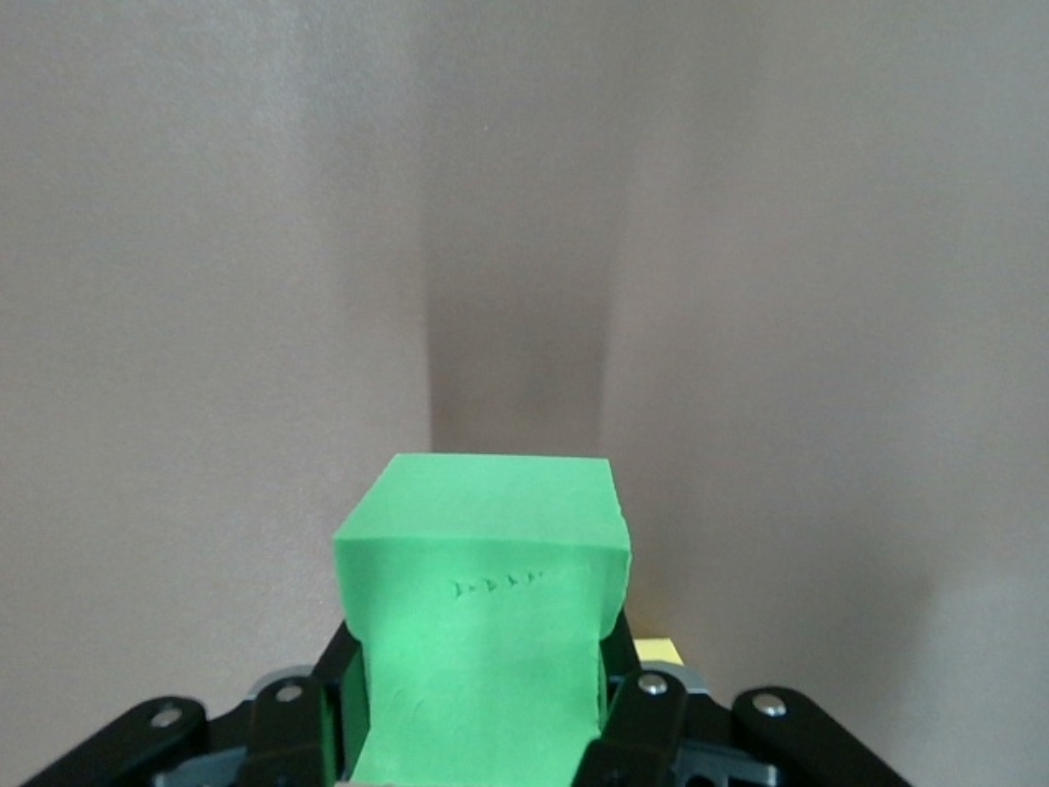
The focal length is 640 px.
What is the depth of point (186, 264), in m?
0.205
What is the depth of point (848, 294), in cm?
24.6
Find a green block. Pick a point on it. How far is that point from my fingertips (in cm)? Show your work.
Where the fingertips would meet: at (486, 627), depth ≈ 16.4 cm
Green block: at (482, 566), depth ≈ 13.0 cm
Ahead = object depth - fingertip depth = 13.0 - 16.4 = -3.4 cm
Right of the fingertips ≈ 0.1 cm
Down from the fingertips ≈ -2.5 cm
Distance = √(ahead² + right² + down²) = √((-3.4)² + 0.1² + (-2.5)²) = 4.2 cm
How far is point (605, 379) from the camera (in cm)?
24.0
